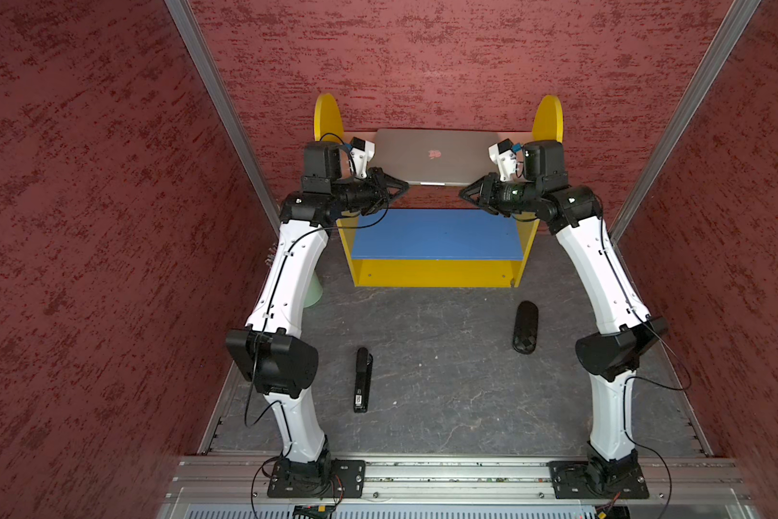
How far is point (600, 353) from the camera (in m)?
0.546
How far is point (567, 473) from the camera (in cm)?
75.8
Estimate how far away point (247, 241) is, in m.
1.049
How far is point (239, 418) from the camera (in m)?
0.842
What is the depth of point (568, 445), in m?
0.806
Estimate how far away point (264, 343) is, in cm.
54.6
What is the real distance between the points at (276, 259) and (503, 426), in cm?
64.1
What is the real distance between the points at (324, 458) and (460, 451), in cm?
30.5
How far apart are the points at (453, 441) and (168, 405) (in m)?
0.626
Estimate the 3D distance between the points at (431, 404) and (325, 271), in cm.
53.8
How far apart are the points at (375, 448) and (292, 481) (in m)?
0.182
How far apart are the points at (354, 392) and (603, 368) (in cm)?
56.4
